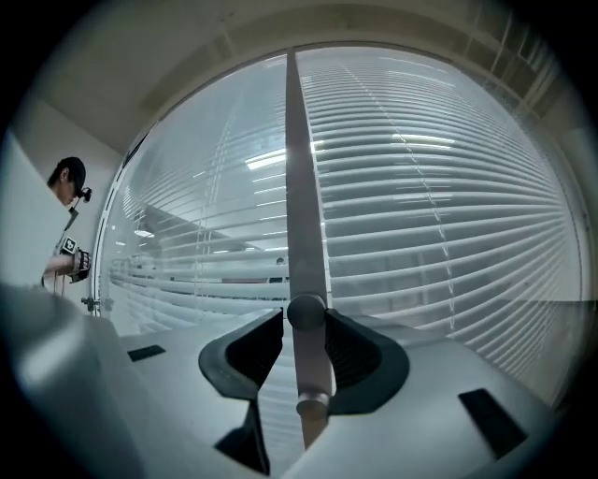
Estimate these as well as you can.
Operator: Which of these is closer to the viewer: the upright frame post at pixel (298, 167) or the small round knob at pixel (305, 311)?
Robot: the small round knob
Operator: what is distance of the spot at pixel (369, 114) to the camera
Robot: 165 mm
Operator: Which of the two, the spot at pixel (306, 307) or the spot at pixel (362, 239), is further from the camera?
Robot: the spot at pixel (362, 239)
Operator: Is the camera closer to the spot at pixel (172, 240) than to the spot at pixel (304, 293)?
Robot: no
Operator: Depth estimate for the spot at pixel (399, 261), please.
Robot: 124 mm
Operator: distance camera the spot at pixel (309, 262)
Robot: 123 mm
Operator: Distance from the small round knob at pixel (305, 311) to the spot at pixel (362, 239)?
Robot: 86 mm
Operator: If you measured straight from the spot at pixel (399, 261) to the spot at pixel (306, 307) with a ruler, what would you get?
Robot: 102 mm
